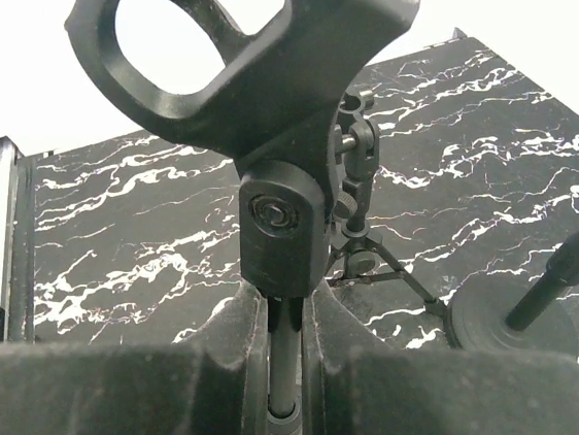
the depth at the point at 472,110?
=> Roughly 0.557 metres.
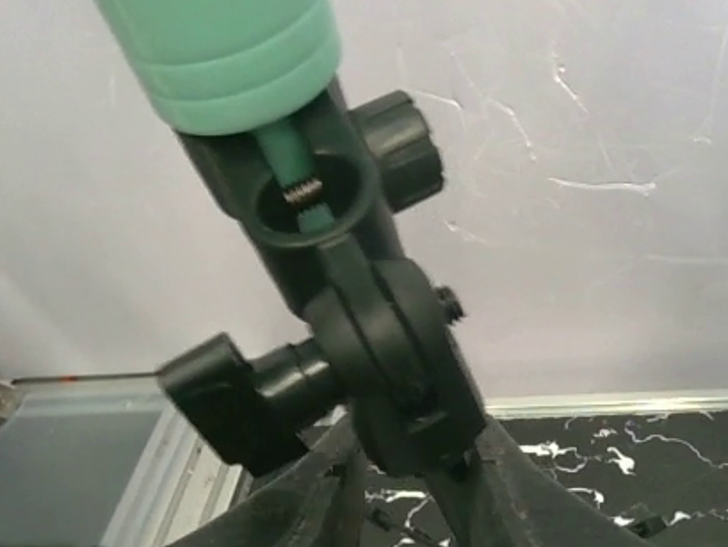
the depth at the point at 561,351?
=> Roughly 0.491 metres.
